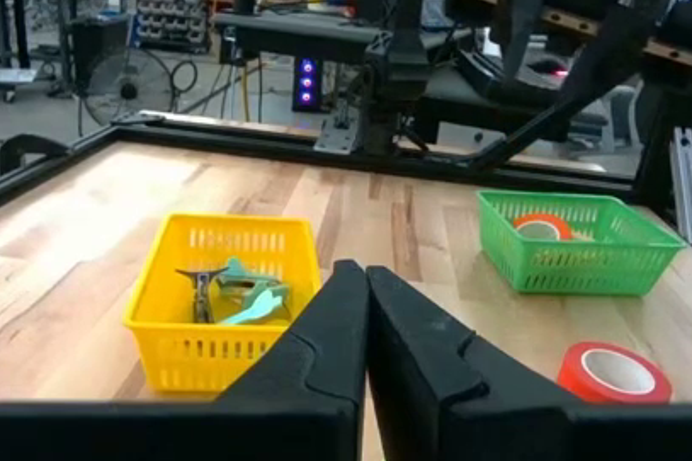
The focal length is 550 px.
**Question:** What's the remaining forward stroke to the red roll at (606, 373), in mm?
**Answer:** It's 209 mm.

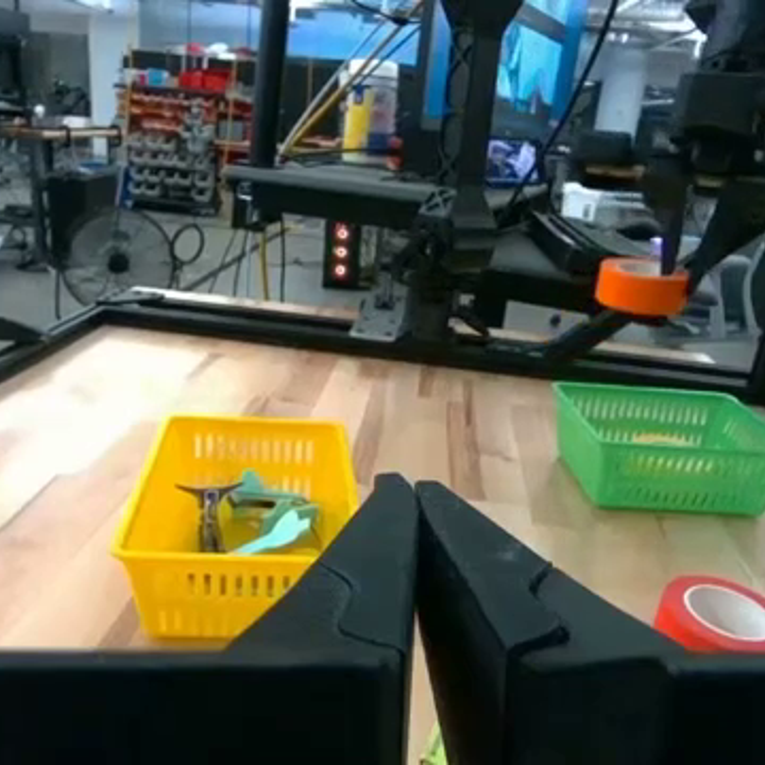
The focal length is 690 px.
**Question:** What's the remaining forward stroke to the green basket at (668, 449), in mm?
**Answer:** It's 340 mm.

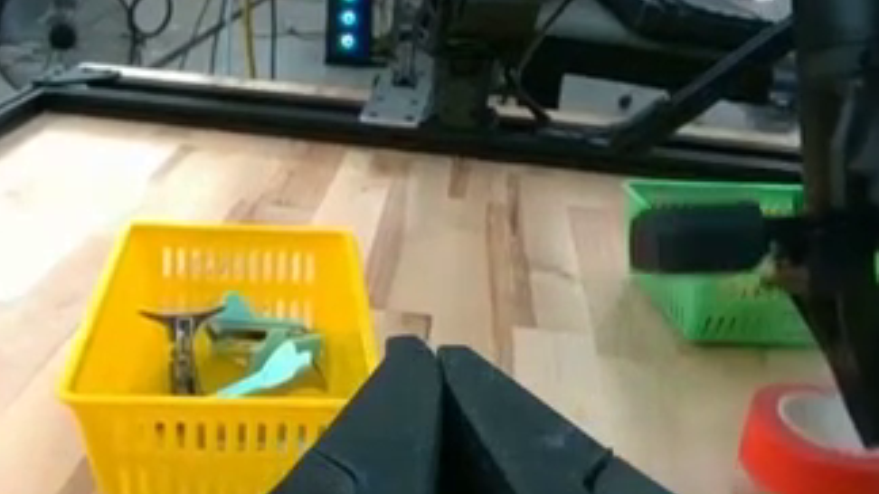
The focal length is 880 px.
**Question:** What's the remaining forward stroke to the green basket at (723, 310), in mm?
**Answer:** It's 343 mm.

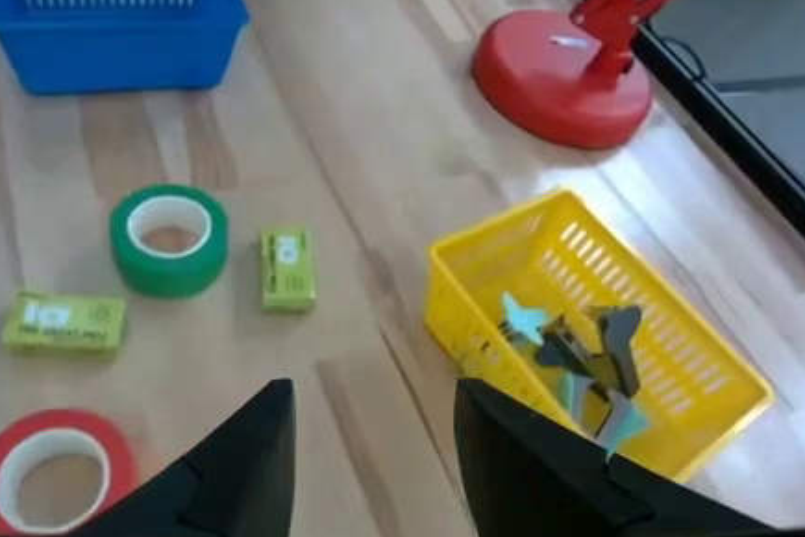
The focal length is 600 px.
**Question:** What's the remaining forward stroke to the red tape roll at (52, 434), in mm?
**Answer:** It's 122 mm.

